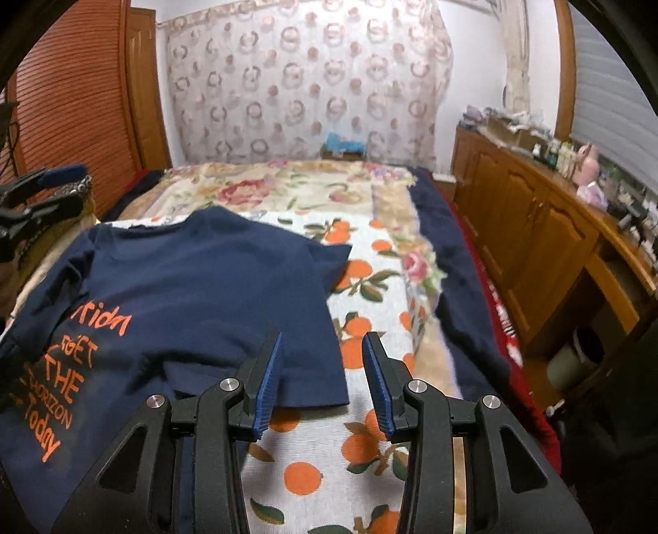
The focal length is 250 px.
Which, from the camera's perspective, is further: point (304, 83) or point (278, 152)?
point (278, 152)

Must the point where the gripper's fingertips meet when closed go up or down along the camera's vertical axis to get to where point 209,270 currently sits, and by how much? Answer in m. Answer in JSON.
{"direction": "up", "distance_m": 0.038}

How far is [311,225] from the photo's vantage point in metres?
0.287

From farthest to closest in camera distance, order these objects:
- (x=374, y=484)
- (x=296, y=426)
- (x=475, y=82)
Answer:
(x=475, y=82) > (x=296, y=426) > (x=374, y=484)

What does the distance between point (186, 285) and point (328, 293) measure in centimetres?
12.5

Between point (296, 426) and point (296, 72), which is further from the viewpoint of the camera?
point (296, 72)

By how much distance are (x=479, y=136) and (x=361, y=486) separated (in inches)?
73.55

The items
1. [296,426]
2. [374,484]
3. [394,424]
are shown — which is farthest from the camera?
[296,426]

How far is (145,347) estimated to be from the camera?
0.146 metres

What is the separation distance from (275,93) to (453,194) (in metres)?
1.627

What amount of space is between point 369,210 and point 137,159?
1.262m

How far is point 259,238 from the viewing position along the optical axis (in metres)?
0.247

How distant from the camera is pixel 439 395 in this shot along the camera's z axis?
0.231 feet

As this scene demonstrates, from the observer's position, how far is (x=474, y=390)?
37.0cm

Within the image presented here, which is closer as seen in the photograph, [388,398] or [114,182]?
[388,398]

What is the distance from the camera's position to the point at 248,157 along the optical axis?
1935mm

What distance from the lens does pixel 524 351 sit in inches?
34.34

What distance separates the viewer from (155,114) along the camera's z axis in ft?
4.957

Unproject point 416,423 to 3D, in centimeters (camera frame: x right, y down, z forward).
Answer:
(2.9, 4.6, 6.3)

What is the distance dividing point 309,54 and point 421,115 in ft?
3.133

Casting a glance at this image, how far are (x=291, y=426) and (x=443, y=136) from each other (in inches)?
85.02

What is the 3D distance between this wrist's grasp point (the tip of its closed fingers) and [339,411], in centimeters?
4.8

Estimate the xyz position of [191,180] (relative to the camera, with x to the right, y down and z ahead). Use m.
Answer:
(-0.692, -0.488, 1.155)

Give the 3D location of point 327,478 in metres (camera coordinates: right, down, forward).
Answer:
(0.003, 0.112, 0.104)

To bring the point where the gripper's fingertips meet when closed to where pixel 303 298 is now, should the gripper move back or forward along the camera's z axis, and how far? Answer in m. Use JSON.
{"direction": "forward", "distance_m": 0.055}

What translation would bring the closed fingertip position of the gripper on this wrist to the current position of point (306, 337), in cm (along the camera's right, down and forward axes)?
(-1.1, 0.6, 3.2)

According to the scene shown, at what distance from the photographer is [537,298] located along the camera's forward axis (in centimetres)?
82.8
